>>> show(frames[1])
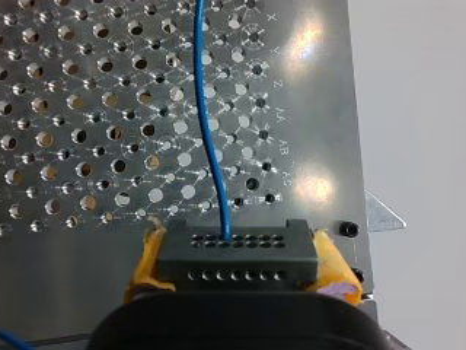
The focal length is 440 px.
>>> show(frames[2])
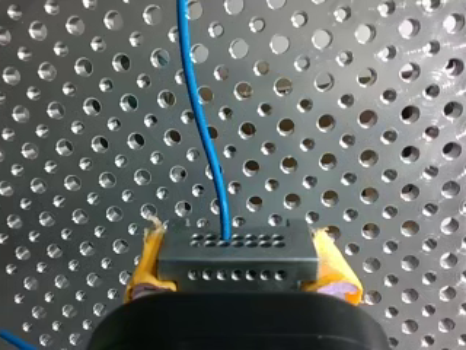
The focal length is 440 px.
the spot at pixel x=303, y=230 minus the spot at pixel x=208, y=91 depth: -107 mm.
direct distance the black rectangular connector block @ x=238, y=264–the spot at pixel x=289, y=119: 130 mm.
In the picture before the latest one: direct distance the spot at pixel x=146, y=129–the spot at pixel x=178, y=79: 36 mm.
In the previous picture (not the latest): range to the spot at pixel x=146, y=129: 266 mm.
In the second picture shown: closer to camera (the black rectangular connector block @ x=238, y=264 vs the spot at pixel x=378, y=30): The black rectangular connector block @ x=238, y=264.
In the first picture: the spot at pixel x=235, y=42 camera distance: 271 mm.
